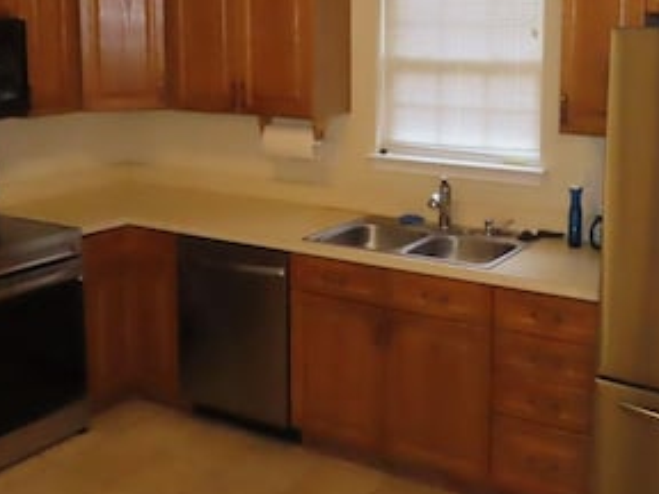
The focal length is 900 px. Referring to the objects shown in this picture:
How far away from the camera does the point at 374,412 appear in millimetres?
3621

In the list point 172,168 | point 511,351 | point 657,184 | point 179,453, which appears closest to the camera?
point 657,184

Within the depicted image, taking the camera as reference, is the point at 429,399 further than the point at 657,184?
Yes

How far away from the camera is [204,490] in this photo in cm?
356

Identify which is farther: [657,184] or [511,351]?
[511,351]

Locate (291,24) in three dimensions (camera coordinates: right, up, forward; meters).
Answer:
(-0.16, 0.95, 3.79)

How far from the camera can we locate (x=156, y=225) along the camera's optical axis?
402 cm

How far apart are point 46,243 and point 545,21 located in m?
2.19

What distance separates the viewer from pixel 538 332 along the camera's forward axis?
3.17 m

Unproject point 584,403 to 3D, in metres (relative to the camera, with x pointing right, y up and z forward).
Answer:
(0.87, -0.52, 3.14)

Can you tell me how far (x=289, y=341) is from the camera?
376cm

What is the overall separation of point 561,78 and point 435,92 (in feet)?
2.50

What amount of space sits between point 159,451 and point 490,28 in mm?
2228

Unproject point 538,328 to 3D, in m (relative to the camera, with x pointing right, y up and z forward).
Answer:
(0.72, -0.27, 3.16)

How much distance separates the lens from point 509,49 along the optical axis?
3.66 m

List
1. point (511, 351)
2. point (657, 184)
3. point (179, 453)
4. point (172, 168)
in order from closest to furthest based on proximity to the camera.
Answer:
point (657, 184) < point (511, 351) < point (179, 453) < point (172, 168)

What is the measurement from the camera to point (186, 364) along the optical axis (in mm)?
4078

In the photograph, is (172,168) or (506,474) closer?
(506,474)

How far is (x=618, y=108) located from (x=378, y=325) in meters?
1.28

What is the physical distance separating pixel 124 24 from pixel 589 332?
2.48m

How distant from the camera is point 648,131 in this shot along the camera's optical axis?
267cm

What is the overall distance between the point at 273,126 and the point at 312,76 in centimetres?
43

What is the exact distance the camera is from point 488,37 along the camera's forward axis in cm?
370
